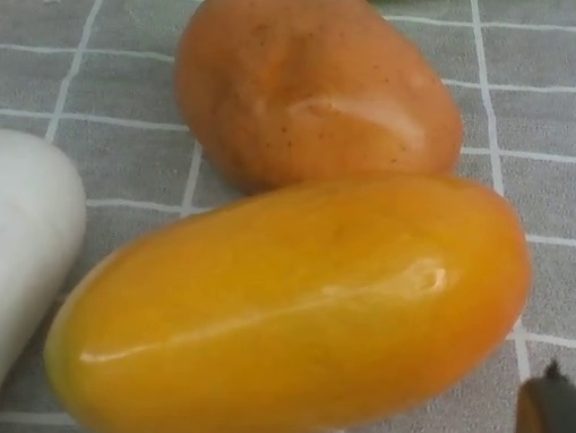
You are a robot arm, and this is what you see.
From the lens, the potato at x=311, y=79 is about 10.8 in away.
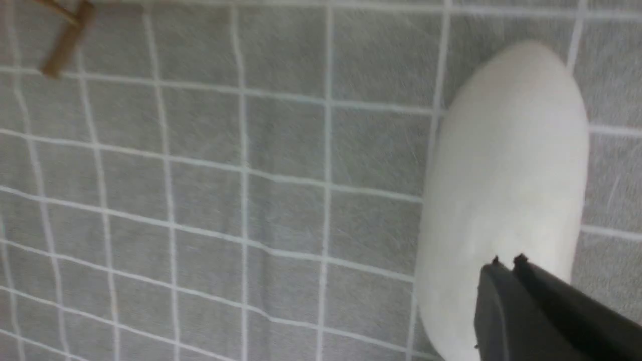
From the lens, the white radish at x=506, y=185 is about 6.6 in away.
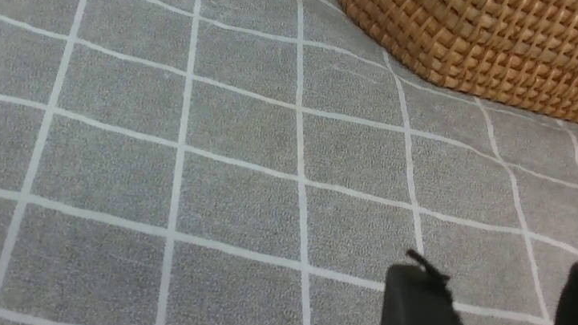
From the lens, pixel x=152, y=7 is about 12.4 in away.
